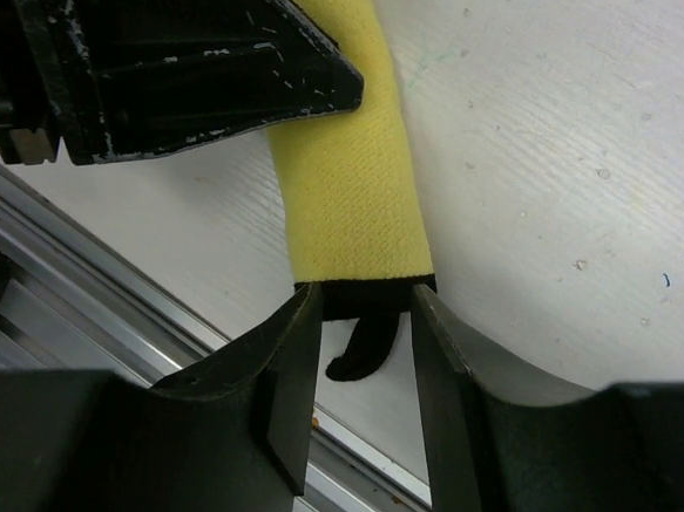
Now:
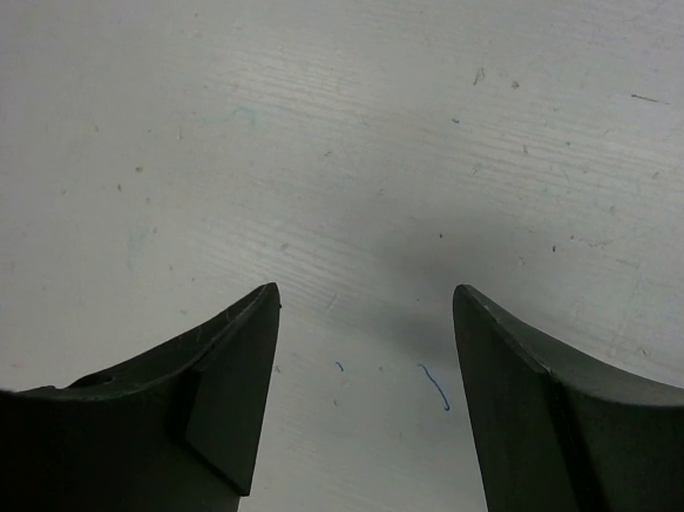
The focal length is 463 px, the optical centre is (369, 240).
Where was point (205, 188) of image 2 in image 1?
[558, 16]
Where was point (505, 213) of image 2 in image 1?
out of view
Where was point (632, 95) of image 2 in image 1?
out of view
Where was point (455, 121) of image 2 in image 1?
out of view
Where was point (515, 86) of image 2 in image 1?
out of view
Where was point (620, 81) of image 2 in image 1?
out of view
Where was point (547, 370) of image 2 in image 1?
on the gripper
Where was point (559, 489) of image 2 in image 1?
on the gripper
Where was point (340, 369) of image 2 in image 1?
[664, 285]
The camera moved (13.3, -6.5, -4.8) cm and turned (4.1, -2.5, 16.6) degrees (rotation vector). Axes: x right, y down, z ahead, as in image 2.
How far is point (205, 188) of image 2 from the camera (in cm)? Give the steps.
Same point in image 1: (558, 16)
Lens distortion: small
Without the rotation = (558, 16) rotated by (-4.1, 2.5, -16.6) degrees = (508, 6)
Parallax in x = 508 - 205 = 303 px
Pixels from centre = 508 - 369 = 139 px
Depth = (focal length * move right - pixels from centre * move ahead) / parallax = (463 * 13.3 - 139 * (-4.8)) / 303 = (6157.9 - (-667.2)) / 303 = 6825.1 / 303 = 22.5 cm
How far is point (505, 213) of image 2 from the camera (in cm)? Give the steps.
Same point in image 1: out of view, so can't triangulate
Estimated depth ~ 19.1 cm
